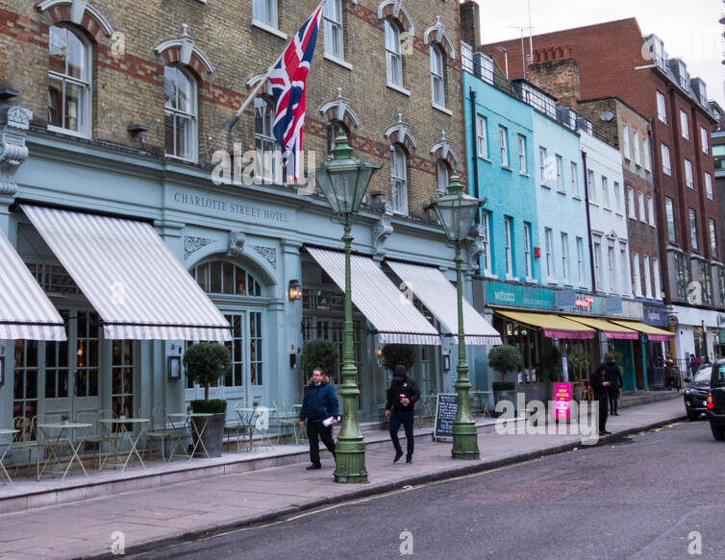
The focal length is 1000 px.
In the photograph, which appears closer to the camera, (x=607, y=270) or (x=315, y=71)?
(x=315, y=71)

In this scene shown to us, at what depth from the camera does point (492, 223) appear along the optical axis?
32.3 meters

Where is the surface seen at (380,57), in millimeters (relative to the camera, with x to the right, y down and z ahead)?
(466, -5814, 25815)

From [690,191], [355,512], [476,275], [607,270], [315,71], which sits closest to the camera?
[355,512]

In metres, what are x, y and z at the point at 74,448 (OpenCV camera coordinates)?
(-4.47, 2.62, 15.31)

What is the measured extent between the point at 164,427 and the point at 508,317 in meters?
16.3

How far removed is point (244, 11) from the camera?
20.5 m

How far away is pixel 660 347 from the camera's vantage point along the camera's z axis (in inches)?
2050

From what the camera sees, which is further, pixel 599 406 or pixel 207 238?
pixel 599 406

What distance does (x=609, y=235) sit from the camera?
1739 inches

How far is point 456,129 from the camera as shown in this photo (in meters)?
30.0

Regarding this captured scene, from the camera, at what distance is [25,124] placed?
47.5 feet

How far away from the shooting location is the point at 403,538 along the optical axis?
394 inches

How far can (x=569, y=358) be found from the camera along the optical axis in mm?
34541

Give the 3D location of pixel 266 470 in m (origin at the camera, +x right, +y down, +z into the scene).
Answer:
(-1.66, 3.27, 17.32)

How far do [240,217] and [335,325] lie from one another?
5105 mm

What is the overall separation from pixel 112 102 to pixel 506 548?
1057 cm

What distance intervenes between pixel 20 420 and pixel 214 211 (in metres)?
5.91

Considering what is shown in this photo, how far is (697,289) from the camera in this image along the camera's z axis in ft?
190

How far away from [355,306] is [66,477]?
9.27m

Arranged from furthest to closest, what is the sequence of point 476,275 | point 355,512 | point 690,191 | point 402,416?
1. point 690,191
2. point 476,275
3. point 402,416
4. point 355,512

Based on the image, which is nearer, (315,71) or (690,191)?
(315,71)

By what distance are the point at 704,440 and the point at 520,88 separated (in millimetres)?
17440
